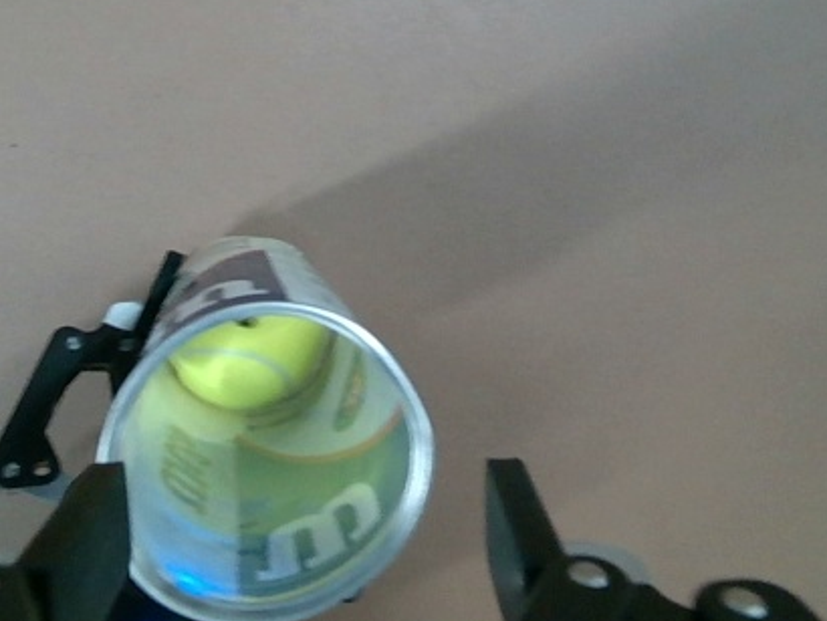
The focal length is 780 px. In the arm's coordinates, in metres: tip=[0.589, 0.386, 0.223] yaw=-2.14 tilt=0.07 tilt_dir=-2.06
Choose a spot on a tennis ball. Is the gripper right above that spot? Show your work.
Tennis ball: at (249, 361)
Going straight down, the gripper lands at: (298, 275)
Gap right in the image ≈ -0.021 m
Gap up in the image ≈ -0.019 m
Image right, in the arm's axes = (cos(yaw), sin(yaw)) = (cos(-2.14), sin(-2.14)) = (-0.539, -0.842)
Image up, in the arm's axes = (-sin(yaw), cos(yaw)) = (0.842, -0.539)
Move = gap right * image right + gap up * image up = -0.021 * (-0.539, -0.842) + (-0.019) * (0.842, -0.539) = (-0.005, 0.028) m
New position = tip + move = (0.589, 0.386) + (-0.005, 0.028) = (0.584, 0.414) m
Length of the move = sqrt((-0.005)^2 + 0.028^2) = 0.028 m
Lined up (within 0.02 m)? 0.028 >= 0.02, so no
